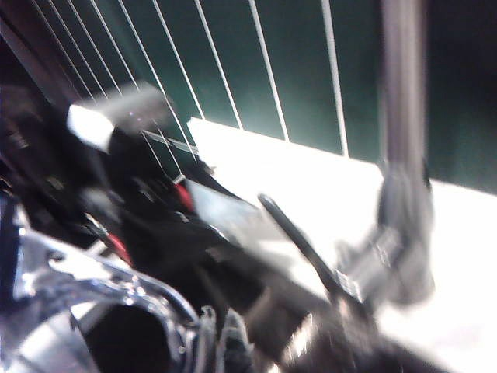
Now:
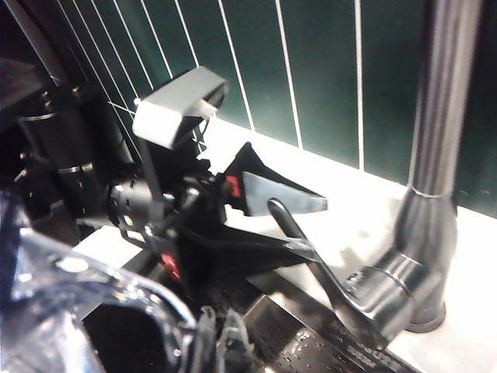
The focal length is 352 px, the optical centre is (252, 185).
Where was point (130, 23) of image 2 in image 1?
[116, 36]
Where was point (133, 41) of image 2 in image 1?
[121, 53]
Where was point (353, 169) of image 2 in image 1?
[339, 156]
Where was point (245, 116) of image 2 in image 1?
[233, 117]
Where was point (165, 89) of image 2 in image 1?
moved
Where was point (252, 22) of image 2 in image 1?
[231, 24]
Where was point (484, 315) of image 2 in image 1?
[474, 287]
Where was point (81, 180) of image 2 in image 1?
moved
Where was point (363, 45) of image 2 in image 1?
[335, 37]
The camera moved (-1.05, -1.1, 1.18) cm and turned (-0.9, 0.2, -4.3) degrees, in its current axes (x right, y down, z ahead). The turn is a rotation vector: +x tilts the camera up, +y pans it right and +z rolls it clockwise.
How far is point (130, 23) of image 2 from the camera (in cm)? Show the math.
In image 1: (116, 36)
Lens distortion: small
With the camera's turn undone = (116, 36) rotated by (0.9, -0.2, 4.3) degrees = (125, 19)
Shift in x = 125 - 130 = -5 px, too small to triangulate
Depth ≈ 51.3 cm
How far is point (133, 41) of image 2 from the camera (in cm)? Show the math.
In image 1: (121, 53)
Lens distortion: small
With the camera's turn undone = (121, 53) rotated by (0.9, -0.2, 4.3) degrees = (129, 37)
Shift in x = 129 - 133 = -4 px, too small to triangulate
Depth ≈ 53.8 cm
